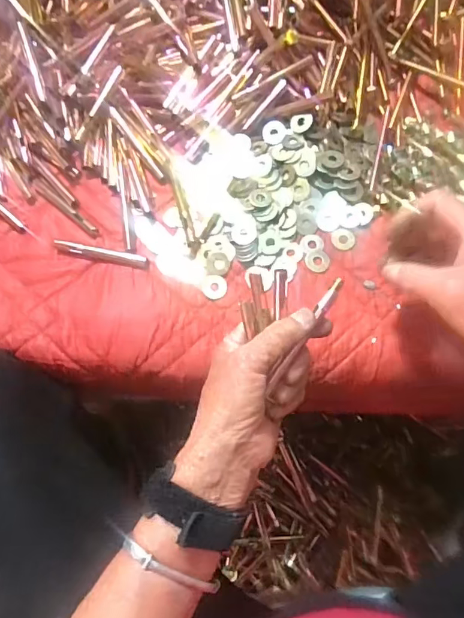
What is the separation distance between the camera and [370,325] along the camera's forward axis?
410mm

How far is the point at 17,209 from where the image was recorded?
0.467 m

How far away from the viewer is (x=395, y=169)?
1.487ft

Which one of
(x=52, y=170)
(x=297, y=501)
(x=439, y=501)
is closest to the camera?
(x=52, y=170)

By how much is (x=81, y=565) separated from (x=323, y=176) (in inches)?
16.10

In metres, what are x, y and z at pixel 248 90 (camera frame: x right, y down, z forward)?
(0.017, -0.223, 0.485)

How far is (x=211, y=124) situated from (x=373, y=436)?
0.496 metres

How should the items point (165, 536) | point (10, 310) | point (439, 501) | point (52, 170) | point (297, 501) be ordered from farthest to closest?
point (439, 501)
point (297, 501)
point (52, 170)
point (10, 310)
point (165, 536)

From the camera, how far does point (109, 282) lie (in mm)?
437

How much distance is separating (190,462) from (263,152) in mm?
307

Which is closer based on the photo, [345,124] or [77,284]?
[77,284]

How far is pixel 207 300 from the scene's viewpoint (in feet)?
1.407

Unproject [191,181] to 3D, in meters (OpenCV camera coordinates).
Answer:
(-0.040, -0.126, 0.468)

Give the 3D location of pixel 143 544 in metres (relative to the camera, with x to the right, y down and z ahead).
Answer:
(-0.054, 0.145, 0.292)

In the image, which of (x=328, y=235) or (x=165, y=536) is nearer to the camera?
(x=165, y=536)

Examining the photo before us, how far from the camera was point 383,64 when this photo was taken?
1.624 feet

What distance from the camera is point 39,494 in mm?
387

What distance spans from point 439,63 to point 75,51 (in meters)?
0.382

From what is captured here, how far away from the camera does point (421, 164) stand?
454 millimetres

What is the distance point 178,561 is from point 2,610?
0.543 ft

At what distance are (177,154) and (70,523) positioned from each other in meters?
0.353

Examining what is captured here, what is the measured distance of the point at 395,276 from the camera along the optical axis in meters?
0.344
